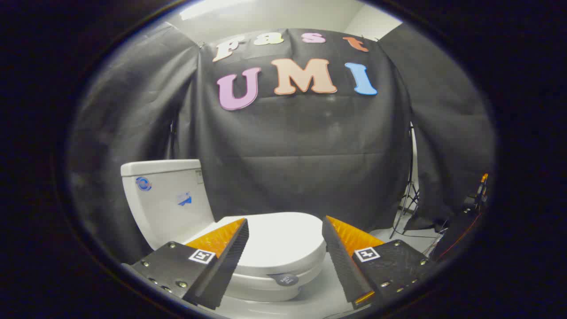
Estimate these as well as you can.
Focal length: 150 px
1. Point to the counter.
counter not found
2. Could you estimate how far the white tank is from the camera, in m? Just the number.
0.342
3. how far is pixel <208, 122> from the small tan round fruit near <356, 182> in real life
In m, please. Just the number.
no small tan round fruit in view
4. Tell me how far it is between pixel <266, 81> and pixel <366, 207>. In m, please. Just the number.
1.045
